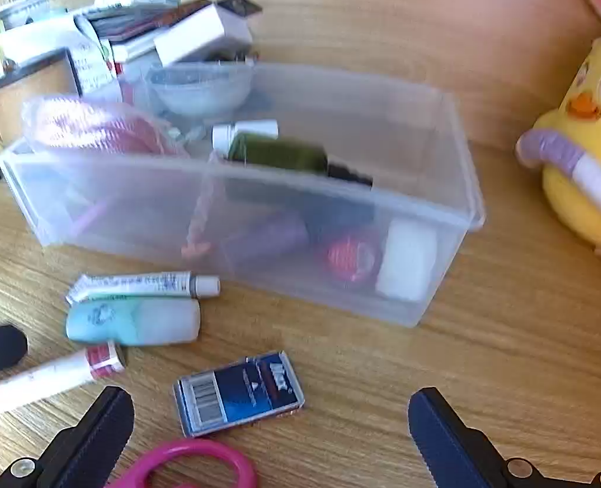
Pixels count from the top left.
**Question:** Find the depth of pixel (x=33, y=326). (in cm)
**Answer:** 16.4 cm

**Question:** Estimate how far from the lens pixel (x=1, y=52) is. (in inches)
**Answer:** 9.3 in

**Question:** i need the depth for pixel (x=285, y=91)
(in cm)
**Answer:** 26.5 cm

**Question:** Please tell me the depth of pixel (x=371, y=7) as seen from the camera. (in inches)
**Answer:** 11.5 in

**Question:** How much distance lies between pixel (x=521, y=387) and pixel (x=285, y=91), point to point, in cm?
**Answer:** 25.1 cm

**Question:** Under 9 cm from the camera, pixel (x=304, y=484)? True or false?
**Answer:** false

